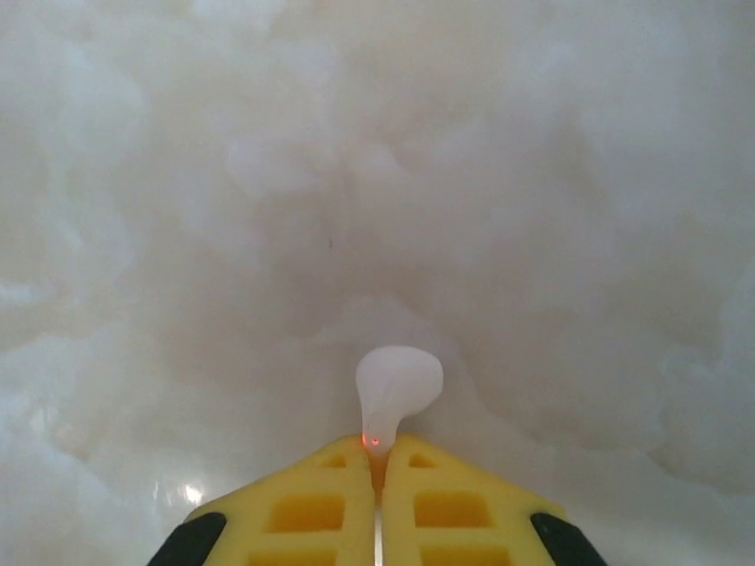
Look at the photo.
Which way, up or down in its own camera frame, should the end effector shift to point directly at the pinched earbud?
I'd say up.
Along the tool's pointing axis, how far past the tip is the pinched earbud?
0.006m forward.
